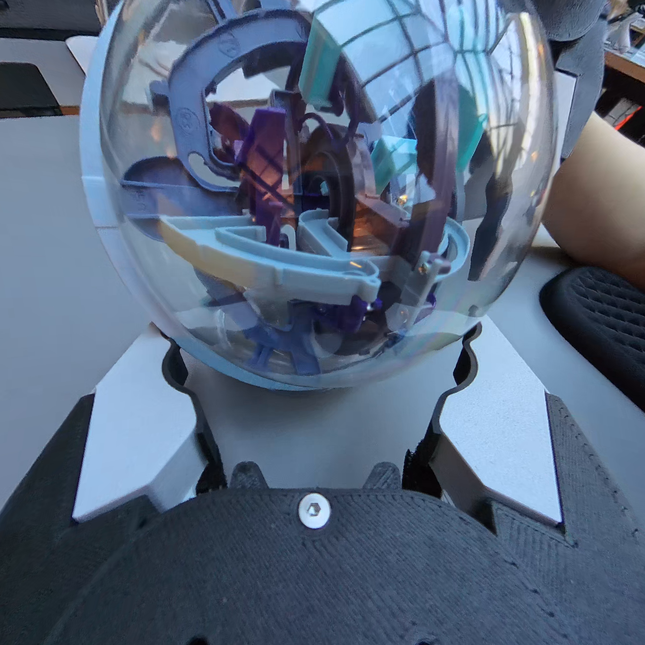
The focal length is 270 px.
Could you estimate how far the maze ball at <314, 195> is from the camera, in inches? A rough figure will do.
Estimated at 3in.
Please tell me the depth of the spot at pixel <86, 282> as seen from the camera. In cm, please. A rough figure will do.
I'd say 17cm.
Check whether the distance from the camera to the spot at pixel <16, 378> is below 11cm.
nope
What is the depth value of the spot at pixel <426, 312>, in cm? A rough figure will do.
8cm from the camera.
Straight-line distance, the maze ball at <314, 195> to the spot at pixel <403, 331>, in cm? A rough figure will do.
About 5cm apart.
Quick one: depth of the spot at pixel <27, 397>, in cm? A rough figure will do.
Looks like 14cm.
